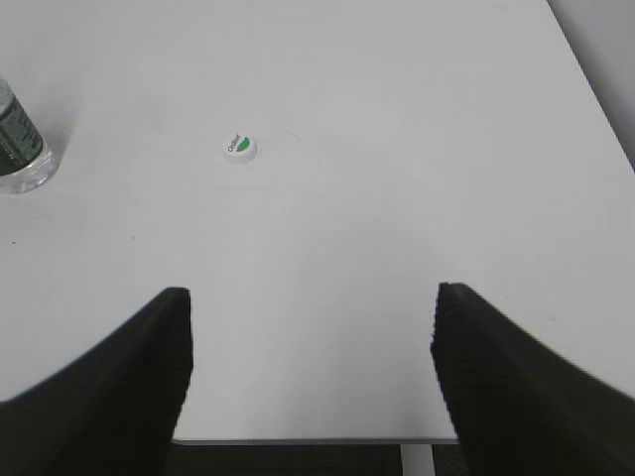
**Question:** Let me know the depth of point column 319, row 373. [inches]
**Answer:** 13.5 in

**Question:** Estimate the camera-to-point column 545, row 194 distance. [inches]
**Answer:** 17.1 in

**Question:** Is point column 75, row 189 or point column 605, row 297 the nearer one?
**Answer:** point column 605, row 297

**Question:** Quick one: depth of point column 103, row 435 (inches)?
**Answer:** 2.9 in

